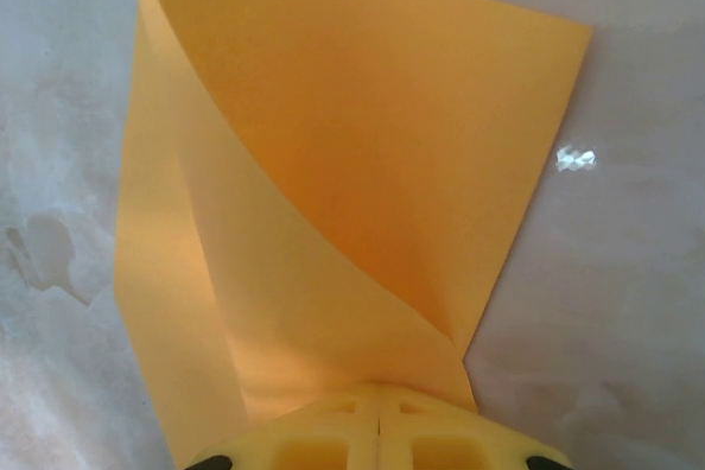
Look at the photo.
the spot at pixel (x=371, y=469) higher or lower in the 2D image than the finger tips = lower
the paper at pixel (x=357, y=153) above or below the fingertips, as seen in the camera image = above
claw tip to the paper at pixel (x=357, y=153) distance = 5.0 centimetres
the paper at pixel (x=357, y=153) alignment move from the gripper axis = 0.5 centimetres to the left, then 4.8 centimetres up
